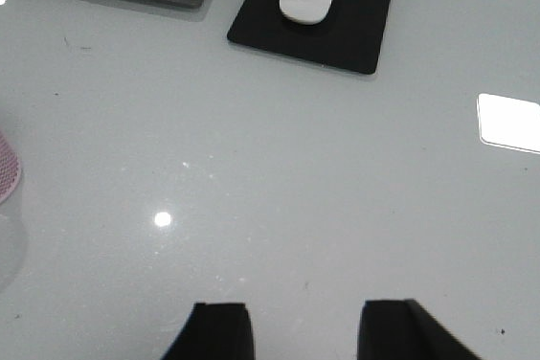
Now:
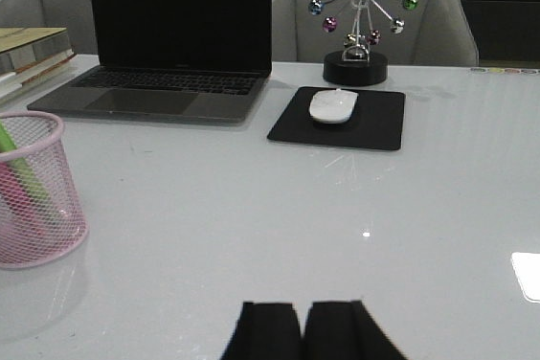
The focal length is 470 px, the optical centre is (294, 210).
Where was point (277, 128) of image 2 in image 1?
[238, 24]
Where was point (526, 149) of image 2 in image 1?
[505, 86]
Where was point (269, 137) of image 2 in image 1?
[229, 37]
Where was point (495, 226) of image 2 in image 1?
[450, 195]
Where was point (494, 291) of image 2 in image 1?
[431, 280]
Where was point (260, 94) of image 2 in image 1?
out of view
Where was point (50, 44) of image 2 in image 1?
out of view
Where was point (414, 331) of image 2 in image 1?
[349, 324]
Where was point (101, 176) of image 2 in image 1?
[33, 84]
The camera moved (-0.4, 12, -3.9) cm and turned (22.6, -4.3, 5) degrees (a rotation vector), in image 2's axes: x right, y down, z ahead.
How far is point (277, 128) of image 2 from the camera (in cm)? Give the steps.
Same point in image 1: (238, 24)
Lens distortion: small
Corrected for the turn = (238, 24) rotated by (-22.6, 4.3, -5) degrees = (270, 222)
Shift in y = 222 - 128 = 94 px
Pixels from centre = 222 - 210 = 12 px
Depth = (focal length * move down - pixels from centre * move ahead) / shift = (470 * 12 - 12 * (-3.9)) / 94 = (5640 - (-46.8)) / 94 = 5686.8 / 94 = 60.5 cm
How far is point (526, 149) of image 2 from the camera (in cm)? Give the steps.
Same point in image 1: (505, 86)
Lens distortion: small
Corrected for the turn = (505, 86) rotated by (-22.6, 4.3, -5) degrees = (538, 254)
Shift in y = 254 - 149 = 105 px
Pixels from centre = 254 - 210 = 44 px
Depth = (focal length * move down - pixels from centre * move ahead) / shift = (470 * 12 - 44 * (-3.9)) / 105 = (5640 - (-171.6)) / 105 = 5811.6 / 105 = 55.3 cm
